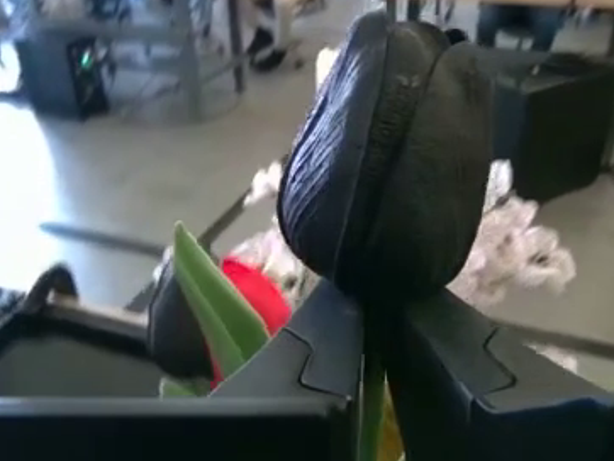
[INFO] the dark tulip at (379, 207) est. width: 34mm
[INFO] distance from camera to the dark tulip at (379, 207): 86mm
